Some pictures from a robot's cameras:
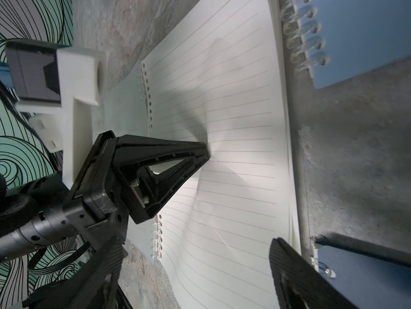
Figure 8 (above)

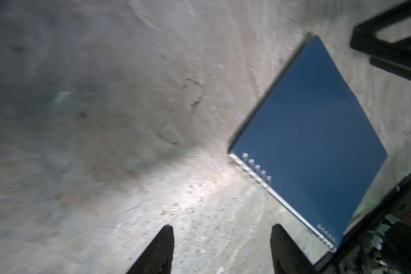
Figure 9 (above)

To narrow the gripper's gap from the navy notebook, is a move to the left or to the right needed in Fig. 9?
Right.
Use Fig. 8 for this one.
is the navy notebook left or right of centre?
Right.
